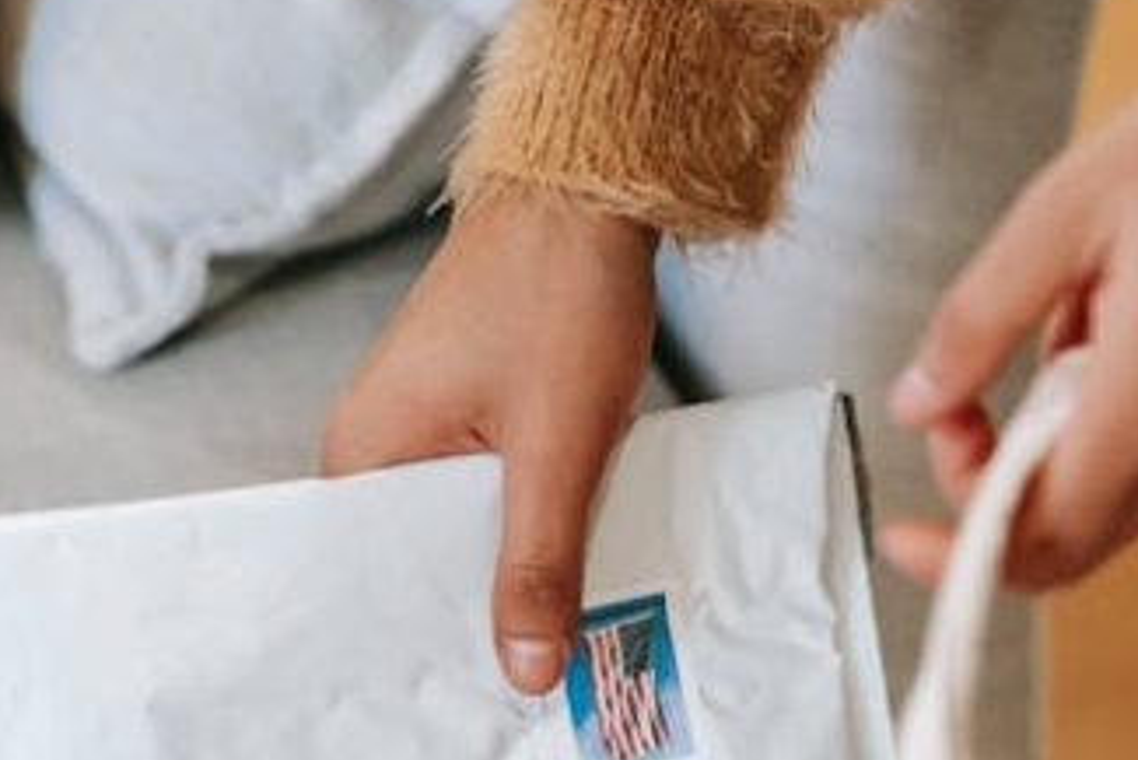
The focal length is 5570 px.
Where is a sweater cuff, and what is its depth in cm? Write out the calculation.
Location: (646, 99)
Edge pixels: (484, 92), (803, 106)
Apparent span = √((803 − 484)² + (106 − 92)²) = 319 px
True span ≈ 7.4 cm
Depth = focal length × true span / apparent span = 5570 × 7.4 / 319 = 129.2 cm
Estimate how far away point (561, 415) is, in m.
1.286
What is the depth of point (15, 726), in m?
1.269
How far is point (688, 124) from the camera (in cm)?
128.9
